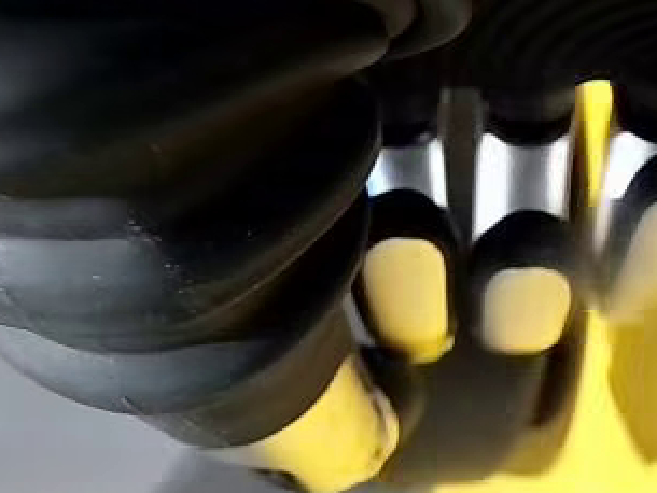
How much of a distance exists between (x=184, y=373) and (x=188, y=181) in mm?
20

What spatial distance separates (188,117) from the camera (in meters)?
0.044

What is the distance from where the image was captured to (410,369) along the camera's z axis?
0.350 ft

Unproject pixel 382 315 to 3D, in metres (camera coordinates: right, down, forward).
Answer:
(0.008, 0.011, 0.101)

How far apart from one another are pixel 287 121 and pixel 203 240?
0.012 m

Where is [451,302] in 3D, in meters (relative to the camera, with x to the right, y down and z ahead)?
(0.020, 0.009, 0.102)

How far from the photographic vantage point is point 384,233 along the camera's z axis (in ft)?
0.316

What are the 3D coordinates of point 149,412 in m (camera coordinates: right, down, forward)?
(-0.017, 0.016, 0.064)

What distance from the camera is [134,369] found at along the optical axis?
0.060 metres

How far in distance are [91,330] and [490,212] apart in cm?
6.6

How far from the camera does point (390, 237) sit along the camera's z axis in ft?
0.315

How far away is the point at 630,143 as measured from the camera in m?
0.090

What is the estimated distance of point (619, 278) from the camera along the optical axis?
3.63 inches

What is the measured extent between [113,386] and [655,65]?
7.2 centimetres

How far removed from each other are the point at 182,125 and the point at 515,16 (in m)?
0.046

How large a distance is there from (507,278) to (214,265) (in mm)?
59

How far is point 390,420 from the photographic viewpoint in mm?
99

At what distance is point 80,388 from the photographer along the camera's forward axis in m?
0.063
